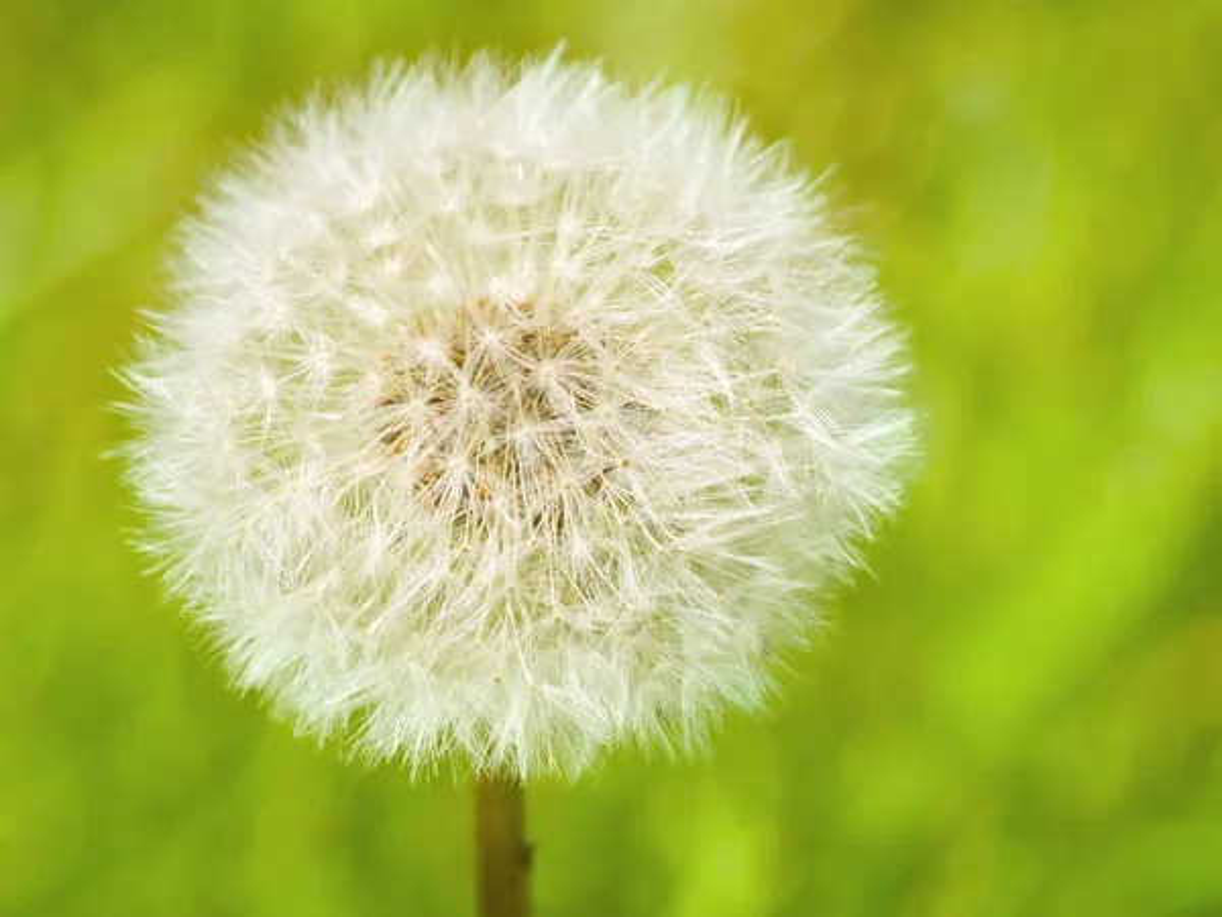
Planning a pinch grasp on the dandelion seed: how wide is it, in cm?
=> 4.6 cm
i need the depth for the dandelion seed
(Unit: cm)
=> 12.4 cm
